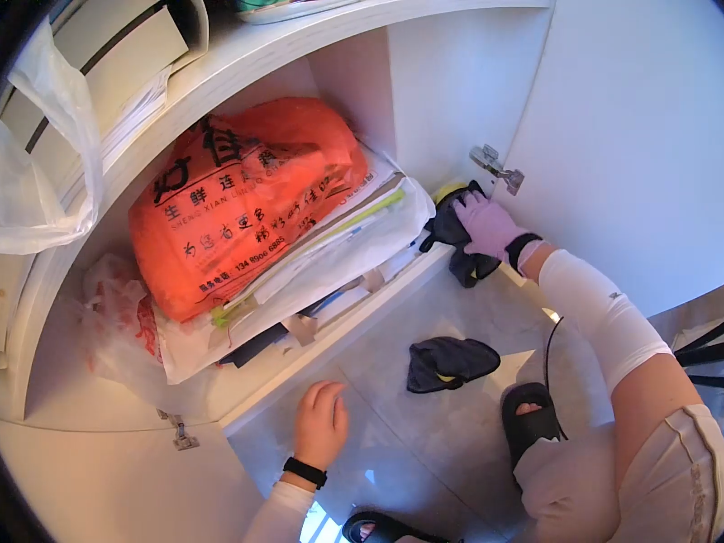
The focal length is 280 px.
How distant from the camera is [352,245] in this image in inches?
15.91

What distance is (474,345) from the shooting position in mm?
512

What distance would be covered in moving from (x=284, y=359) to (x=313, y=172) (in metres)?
0.340

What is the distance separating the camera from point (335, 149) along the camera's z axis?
303mm

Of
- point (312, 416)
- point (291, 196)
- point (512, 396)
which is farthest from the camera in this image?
point (512, 396)

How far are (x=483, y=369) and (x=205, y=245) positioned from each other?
533 millimetres

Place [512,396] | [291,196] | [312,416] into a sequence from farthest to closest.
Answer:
1. [512,396]
2. [312,416]
3. [291,196]

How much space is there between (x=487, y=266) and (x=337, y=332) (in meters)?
0.351

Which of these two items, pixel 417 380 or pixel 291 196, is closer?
pixel 291 196

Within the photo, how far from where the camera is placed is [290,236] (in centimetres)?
31.9

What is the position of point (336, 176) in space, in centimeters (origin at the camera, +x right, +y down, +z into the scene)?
(-3.1, -11.2, 31.5)

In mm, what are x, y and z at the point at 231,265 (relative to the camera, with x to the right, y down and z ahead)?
(-147, -7, 288)

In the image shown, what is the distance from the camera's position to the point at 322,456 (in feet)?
1.101

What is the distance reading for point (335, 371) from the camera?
1.865 feet

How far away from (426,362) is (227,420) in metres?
0.427

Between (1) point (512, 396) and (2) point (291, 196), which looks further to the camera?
(1) point (512, 396)

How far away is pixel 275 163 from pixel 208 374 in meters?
0.427

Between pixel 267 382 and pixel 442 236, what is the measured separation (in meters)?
0.427

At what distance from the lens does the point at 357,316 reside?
1.622 feet

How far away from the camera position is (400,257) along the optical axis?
0.487 m

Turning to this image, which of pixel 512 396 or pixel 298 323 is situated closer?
pixel 298 323

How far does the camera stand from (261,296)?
1.229 feet

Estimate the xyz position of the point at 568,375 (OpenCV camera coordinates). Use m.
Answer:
(0.445, 0.230, 0.453)
